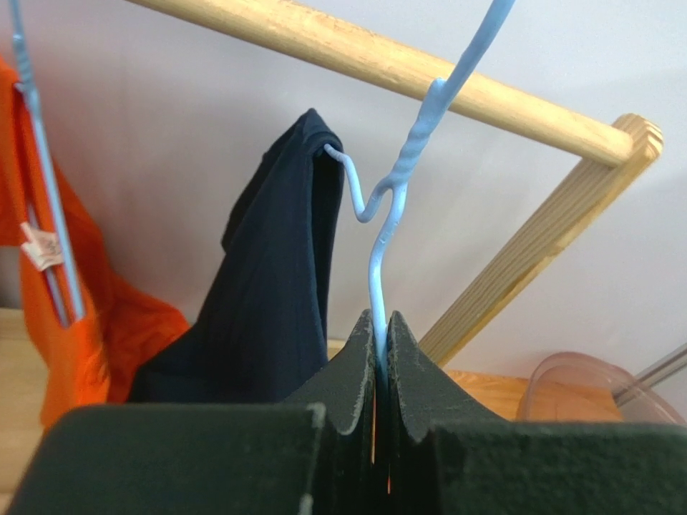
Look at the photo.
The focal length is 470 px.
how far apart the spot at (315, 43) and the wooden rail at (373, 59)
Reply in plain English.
Straight-line distance, the spot at (315, 43) to the wooden rail at (373, 59): 3.5 cm.
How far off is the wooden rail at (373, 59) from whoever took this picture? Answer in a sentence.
The wooden rail at (373, 59) appears at a camera distance of 27.5 cm.
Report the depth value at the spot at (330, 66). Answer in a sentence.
The spot at (330, 66) appears at a camera distance of 27.8 cm.
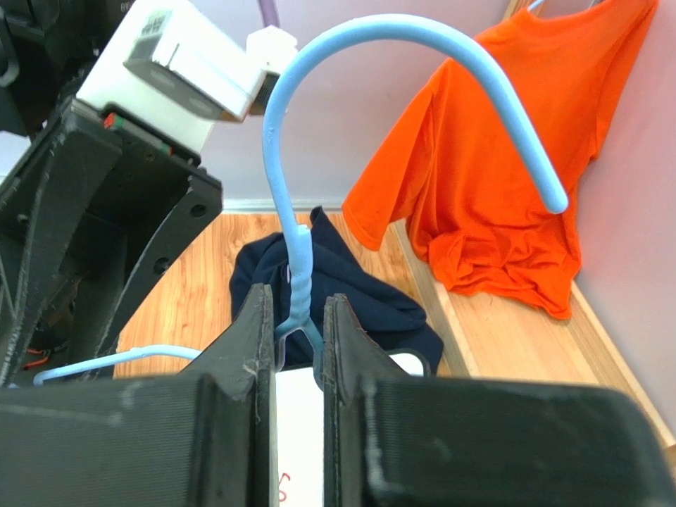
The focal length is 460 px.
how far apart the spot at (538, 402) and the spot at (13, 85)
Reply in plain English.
Straight-line distance, the spot at (538, 402) to the spot at (13, 85): 28.1 cm.
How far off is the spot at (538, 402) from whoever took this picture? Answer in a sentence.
The spot at (538, 402) appears at a camera distance of 3.4 cm.
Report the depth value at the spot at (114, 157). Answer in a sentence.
The spot at (114, 157) appears at a camera distance of 17.5 cm.
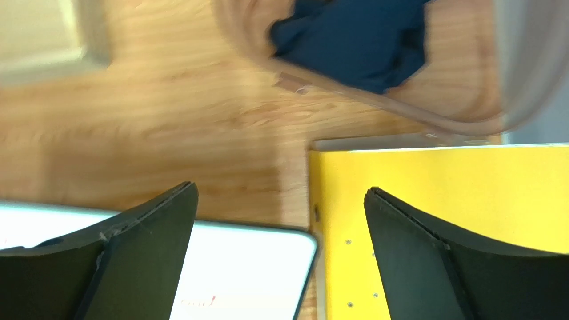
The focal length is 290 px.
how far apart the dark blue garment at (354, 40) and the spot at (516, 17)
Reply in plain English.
Straight-line distance, the dark blue garment at (354, 40) to the spot at (516, 17): 28.5 cm.
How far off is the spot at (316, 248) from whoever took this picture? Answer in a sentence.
The spot at (316, 248) appears at a camera distance of 25.8 cm.
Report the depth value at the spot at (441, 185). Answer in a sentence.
The spot at (441, 185) appears at a camera distance of 33.4 cm.
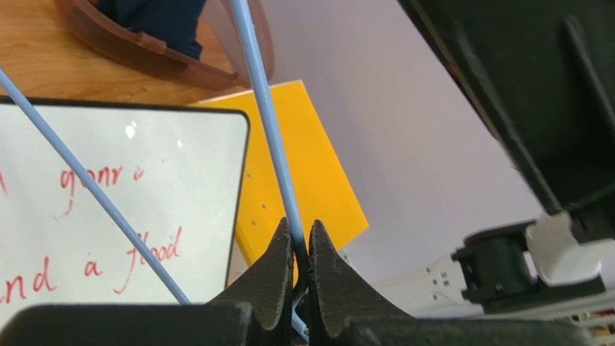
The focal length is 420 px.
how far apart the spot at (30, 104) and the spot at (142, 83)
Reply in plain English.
Straight-line distance, the spot at (30, 104) to the spot at (142, 83): 38.8 cm.
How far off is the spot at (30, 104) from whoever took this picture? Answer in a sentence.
The spot at (30, 104) appears at a camera distance of 29.2 cm.
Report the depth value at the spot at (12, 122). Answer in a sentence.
The spot at (12, 122) appears at a camera distance of 28.5 cm.
